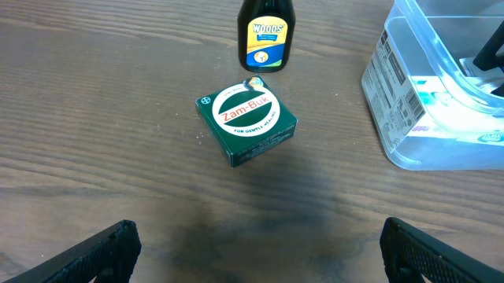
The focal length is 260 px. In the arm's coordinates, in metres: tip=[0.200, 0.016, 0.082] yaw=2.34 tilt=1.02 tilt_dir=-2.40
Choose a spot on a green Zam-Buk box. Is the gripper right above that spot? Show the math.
Green Zam-Buk box: pixel (250, 121)
Going straight down, the gripper lands at: (246, 264)
Gap right in the image ≈ 0.001 m
Gap up in the image ≈ 0.103 m
Image right, in the arm's axes = (cos(yaw), sin(yaw)) = (cos(2.34), sin(2.34)) = (-0.696, 0.718)
Image up, in the arm's axes = (-sin(yaw), cos(yaw)) = (-0.718, -0.696)
Move = gap right * image right + gap up * image up = 0.001 * (-0.696, 0.718) + 0.103 * (-0.718, -0.696) = (-0.075, -0.071) m
Target = tip + move = (0.200, 0.016) + (-0.075, -0.071) = (0.125, -0.055) m
Distance to move = sqrt((-0.075)^2 + (-0.071)^2) = 0.103 m
Lined up (within 0.02 m)? 0.103 >= 0.02, so no
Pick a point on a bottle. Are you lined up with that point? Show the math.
Bottle: pixel (266, 16)
Going straight down, the gripper lands at: (246, 264)
Gap right in the image ≈ 0.013 m
Gap up in the image ≈ 0.185 m
Image right, in the arm's axes = (cos(yaw), sin(yaw)) = (cos(2.34), sin(2.34)) = (-0.696, 0.718)
Image up, in the arm's axes = (-sin(yaw), cos(yaw)) = (-0.718, -0.696)
Move = gap right * image right + gap up * image up = 0.013 * (-0.696, 0.718) + 0.185 * (-0.718, -0.696) = (-0.142, -0.119) m
Target = tip + move = (0.200, 0.016) + (-0.142, -0.119) = (0.058, -0.103) m
Distance to move = sqrt((-0.142)^2 + (-0.119)^2) = 0.185 m
Lined up (within 0.02 m)? 0.185 >= 0.02, so no
